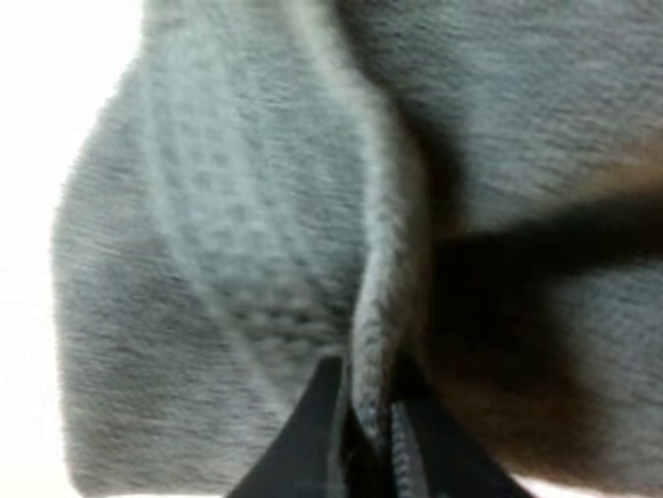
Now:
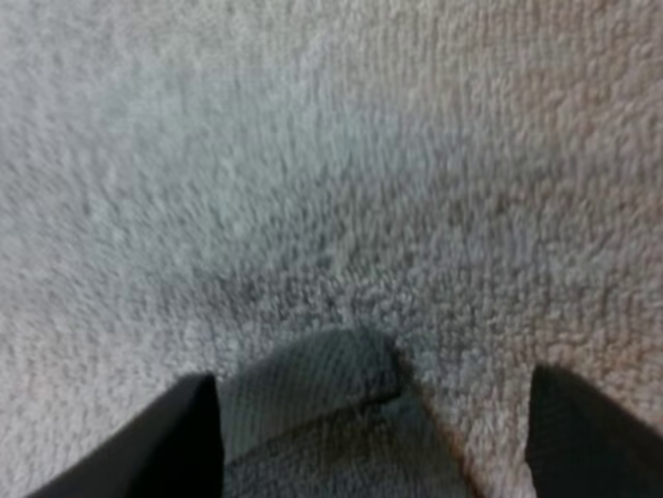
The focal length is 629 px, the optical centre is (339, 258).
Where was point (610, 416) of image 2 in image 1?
on the gripper
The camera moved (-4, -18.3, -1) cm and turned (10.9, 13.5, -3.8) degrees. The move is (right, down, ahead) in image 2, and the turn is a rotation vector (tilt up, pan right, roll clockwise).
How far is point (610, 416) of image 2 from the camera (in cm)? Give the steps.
In image 1: it moves with the camera, so can't triangulate
Depth by eye ≈ 9.1 cm
